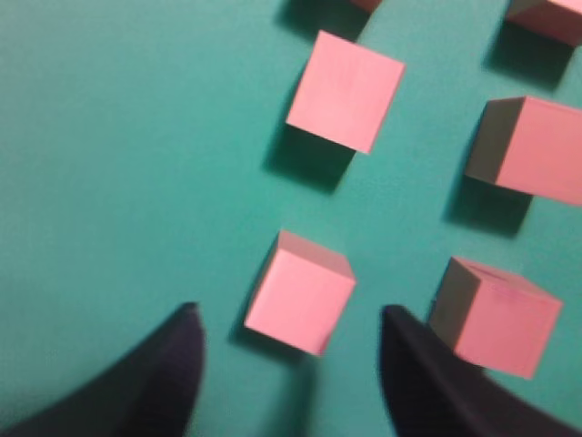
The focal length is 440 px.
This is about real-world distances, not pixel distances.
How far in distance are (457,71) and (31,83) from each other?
0.158 metres

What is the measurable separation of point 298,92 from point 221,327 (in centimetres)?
10.4

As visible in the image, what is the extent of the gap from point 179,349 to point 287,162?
9.2cm

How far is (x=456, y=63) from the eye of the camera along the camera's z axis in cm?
16.7

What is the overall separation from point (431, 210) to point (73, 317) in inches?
5.95

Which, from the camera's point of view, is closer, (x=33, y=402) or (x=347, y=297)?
(x=347, y=297)

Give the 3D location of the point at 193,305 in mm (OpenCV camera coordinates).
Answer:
(-25, 26, 111)

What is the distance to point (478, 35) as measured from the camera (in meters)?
0.165

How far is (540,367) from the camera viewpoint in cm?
18.8

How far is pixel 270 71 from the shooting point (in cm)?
16.7

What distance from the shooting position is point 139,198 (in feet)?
0.573

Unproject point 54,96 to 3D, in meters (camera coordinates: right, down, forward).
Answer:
(-0.089, -0.039, 0.168)

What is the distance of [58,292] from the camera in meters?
0.181

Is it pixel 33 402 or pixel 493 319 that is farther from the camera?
pixel 33 402

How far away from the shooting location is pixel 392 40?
0.544 ft

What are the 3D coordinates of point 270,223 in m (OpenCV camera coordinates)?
(-0.009, 0.009, 0.178)

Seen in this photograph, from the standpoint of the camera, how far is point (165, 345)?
9.1 centimetres

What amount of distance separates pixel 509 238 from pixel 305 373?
10.0 centimetres

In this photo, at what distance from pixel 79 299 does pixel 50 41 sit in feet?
0.328

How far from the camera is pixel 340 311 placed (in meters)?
0.152
